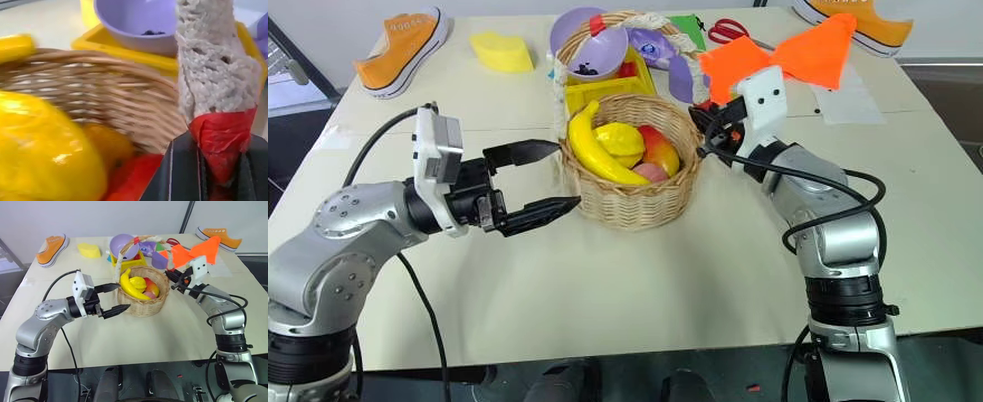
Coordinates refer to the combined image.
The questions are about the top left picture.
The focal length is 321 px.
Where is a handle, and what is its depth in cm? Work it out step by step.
Position in the image: (210, 40)
Endpoints: (178, 62), (246, 53)
Size in the image = sqrt((246 - 178)^2 + (62 - 53)^2) = 69 px
Actual size ≈ 1.7 cm
Depth = focal length * actual size / size in the image = 321 * 1.7 / 69 = 7.9 cm
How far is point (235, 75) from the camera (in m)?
0.073
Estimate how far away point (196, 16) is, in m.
0.078
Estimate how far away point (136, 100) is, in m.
0.224
